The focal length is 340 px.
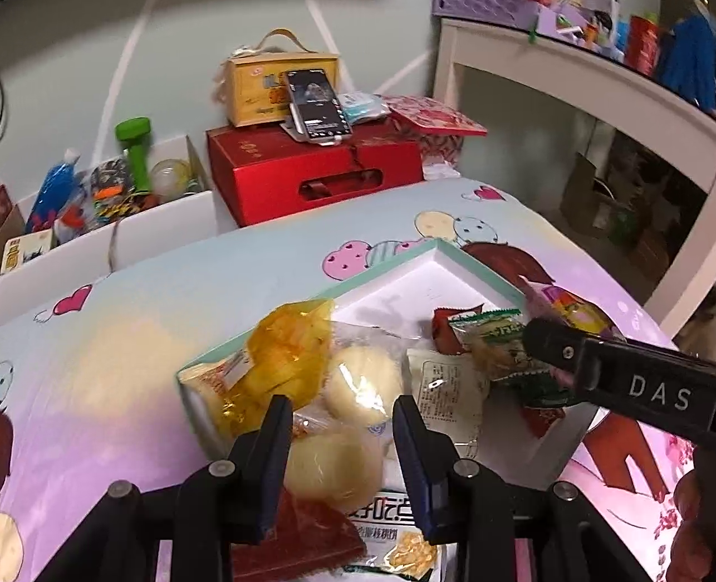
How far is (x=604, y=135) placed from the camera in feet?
4.30

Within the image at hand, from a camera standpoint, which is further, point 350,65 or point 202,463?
point 350,65

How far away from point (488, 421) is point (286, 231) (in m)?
0.31

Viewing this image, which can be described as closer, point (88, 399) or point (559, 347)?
point (559, 347)

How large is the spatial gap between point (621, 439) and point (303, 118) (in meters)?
0.58

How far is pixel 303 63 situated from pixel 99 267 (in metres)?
0.48

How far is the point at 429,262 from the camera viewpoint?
14.60 inches

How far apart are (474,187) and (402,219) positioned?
0.17 m

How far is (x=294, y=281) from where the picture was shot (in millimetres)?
341

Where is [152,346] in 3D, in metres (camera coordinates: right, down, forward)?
(-0.184, 0.047, 0.265)

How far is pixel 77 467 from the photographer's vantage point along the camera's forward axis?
0.17 metres

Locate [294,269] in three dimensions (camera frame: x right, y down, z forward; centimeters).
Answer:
(-6.6, -2.2, 35.4)

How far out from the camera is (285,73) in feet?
1.62

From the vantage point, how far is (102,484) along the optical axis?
16.7cm

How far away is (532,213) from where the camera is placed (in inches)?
18.86

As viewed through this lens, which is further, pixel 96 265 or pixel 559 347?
pixel 96 265

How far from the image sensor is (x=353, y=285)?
0.31 metres
